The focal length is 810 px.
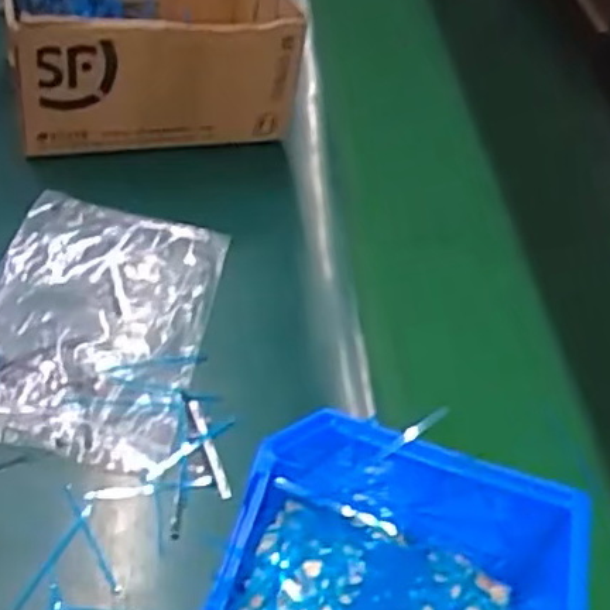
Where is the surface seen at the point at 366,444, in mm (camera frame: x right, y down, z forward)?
(27, 61, 360)

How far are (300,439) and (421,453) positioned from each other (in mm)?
55

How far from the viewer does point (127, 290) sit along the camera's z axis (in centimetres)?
49.0

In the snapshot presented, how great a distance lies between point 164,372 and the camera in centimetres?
44.4

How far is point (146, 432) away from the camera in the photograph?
41.6 cm

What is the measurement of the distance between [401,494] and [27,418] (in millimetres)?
189

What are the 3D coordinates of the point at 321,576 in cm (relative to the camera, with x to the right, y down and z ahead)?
(0.7, 12.0, 35.9)

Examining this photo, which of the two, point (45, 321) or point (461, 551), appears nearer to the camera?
point (461, 551)

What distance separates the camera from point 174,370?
0.445 m

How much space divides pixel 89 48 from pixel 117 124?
0.209ft

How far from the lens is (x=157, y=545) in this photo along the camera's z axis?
1.241ft

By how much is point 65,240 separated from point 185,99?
14.3 centimetres

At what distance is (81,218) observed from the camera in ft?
1.726

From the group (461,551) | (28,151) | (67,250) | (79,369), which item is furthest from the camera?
(28,151)

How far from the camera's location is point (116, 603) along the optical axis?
1.165 ft

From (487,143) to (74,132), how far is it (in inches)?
33.05

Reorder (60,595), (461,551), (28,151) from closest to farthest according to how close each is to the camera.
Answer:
(60,595)
(461,551)
(28,151)

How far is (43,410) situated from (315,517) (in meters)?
0.148

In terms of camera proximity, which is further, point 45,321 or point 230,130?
point 230,130

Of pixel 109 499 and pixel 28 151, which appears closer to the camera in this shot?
pixel 109 499

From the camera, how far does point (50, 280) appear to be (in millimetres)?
483

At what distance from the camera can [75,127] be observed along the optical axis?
554mm

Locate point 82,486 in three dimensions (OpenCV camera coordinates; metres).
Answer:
(-0.110, 0.090, 0.392)
